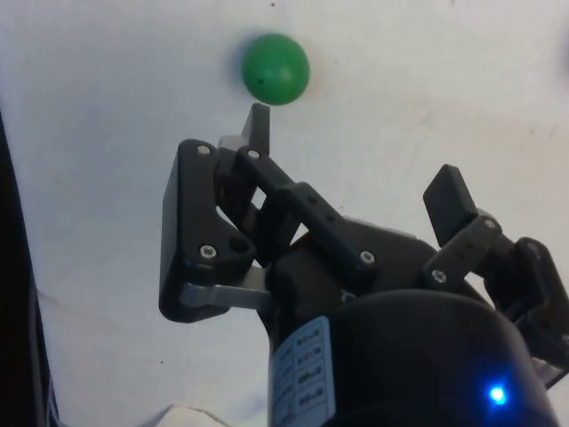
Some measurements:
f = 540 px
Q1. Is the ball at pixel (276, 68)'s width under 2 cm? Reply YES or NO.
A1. NO

